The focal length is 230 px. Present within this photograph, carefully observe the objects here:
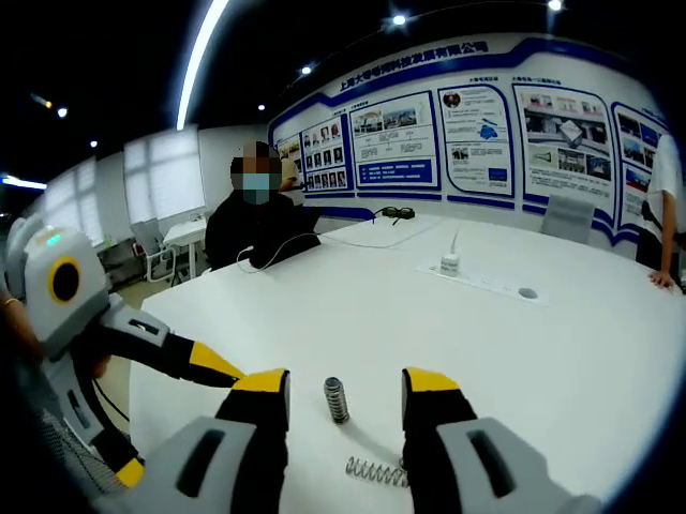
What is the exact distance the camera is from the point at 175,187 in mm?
3146

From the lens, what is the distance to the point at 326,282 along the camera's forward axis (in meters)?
0.46

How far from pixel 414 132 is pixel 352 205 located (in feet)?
4.50

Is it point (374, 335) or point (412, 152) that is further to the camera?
point (412, 152)

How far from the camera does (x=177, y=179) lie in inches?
123.37

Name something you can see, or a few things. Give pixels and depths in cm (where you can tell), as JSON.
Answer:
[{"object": "seated person", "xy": [258, 214]}, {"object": "loose spring", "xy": [372, 469]}, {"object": "upright spring", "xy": [336, 398], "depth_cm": 15.8}]

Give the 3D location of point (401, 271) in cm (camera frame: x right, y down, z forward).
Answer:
(11.5, 1.4, 46.9)

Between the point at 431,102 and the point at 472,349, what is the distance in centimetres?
235.1

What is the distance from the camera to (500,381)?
17.7cm

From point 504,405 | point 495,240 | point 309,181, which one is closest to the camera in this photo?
point 504,405

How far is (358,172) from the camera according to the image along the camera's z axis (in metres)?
2.76

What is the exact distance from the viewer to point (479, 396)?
16.9cm

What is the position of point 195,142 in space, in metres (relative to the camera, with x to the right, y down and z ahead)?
(-2.946, -2.378, 3.180)

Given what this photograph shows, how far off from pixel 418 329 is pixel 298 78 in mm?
4076

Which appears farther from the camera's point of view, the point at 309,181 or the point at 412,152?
the point at 309,181

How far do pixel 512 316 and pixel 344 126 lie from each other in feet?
9.95

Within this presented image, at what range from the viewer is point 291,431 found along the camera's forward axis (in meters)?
0.16

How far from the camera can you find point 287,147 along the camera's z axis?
368.9 cm
